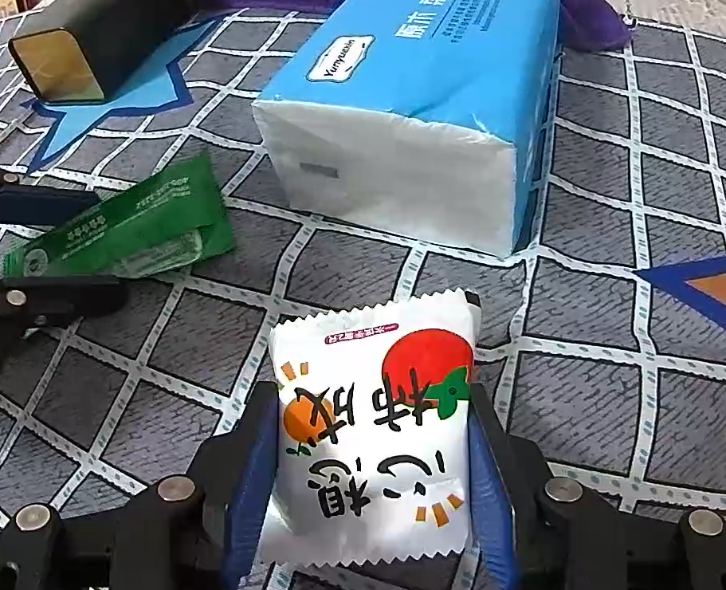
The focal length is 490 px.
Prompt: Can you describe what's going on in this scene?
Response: A gripper is positioned around a small printed packet above a patterned cloth with a grid design and star shapes. Behind it are a large soft pack labelled Yunyuexin, a flat sachet and a dark box-like object. Part of another dark tool or gripper shows at the left edge.

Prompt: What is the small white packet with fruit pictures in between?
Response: The two gripper jaws

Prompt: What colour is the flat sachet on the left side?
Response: Green

Prompt: What's the depth of the point at pixel column 586, row 3 in this frame? Give it in cm. Number only.
Response: 22.5

